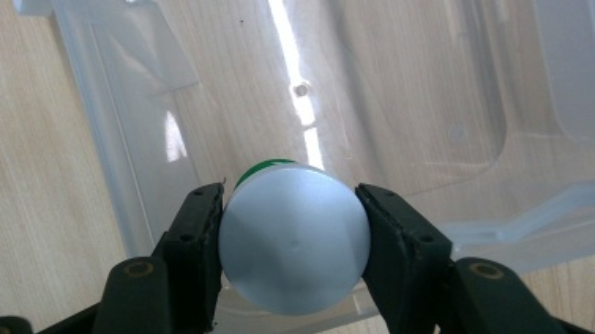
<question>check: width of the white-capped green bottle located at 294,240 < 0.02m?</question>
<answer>No</answer>
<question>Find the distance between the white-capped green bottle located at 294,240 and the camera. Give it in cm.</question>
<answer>8.8cm</answer>
